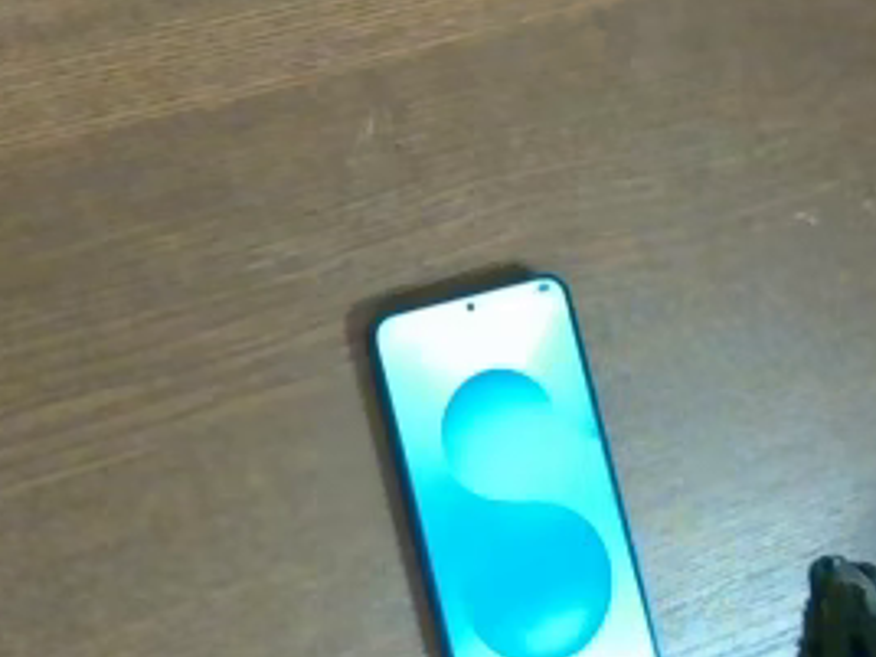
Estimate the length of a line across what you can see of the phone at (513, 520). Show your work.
Actual size ≈ 7.4 cm
Edge pixels: (420, 544), (619, 494)
Size in pixels = √((619 − 420)² + (544 − 494)²) = 205 px
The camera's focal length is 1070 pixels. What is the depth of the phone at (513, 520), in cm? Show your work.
Distance from the camera = focal length × actual size / size in pixels = 1070 × 7.4 / 205 = 38.6 cm
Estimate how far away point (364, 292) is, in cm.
37.3
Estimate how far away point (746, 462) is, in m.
0.400
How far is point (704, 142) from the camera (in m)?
0.414
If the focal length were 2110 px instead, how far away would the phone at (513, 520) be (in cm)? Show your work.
Distance from the camera = focal length × actual size / size in pixels = 2110 × 7.4 / 205 = 76.2 cm
